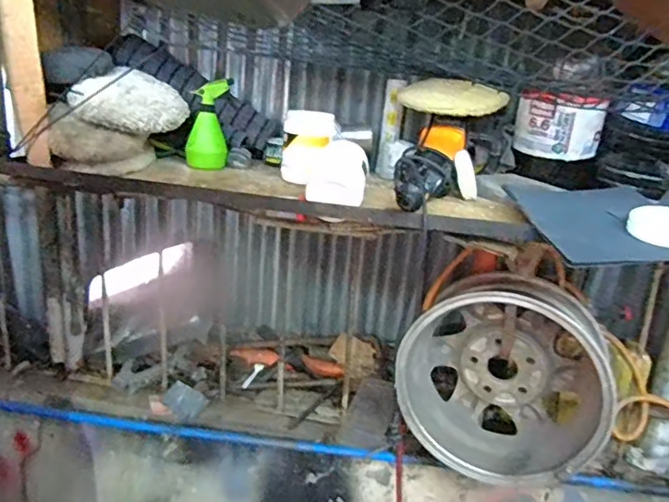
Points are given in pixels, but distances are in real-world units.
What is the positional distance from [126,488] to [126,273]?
1.851 ft

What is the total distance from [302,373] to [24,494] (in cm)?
85.7

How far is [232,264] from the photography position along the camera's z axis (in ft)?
4.844

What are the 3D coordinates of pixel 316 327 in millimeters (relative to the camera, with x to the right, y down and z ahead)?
(-50, 209, 1511)

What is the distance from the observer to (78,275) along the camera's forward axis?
141.3cm

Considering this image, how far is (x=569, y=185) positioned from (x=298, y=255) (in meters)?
0.657

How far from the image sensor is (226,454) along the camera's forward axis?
1.321 metres

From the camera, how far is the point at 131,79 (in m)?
1.133

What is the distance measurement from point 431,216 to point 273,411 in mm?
683

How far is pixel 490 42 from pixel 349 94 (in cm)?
58.0

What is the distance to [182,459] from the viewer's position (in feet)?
4.400

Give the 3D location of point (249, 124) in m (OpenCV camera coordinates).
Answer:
(-0.195, -0.291, 1.263)

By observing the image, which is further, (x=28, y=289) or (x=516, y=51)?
(x=28, y=289)

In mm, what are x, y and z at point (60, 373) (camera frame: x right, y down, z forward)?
(-710, 317, 1389)

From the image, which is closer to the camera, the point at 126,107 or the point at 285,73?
the point at 126,107

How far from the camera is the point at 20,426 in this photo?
140.5 centimetres

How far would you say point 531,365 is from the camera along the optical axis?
1.154 metres

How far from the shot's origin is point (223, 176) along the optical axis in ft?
3.731

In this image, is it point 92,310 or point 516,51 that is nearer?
point 516,51

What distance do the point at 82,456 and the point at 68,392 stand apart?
7.57 inches

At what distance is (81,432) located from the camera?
1.395 m

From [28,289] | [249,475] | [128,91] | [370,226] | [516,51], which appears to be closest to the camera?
[516,51]

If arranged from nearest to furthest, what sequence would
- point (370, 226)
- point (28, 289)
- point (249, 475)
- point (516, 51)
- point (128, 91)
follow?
point (516, 51) → point (370, 226) → point (128, 91) → point (249, 475) → point (28, 289)
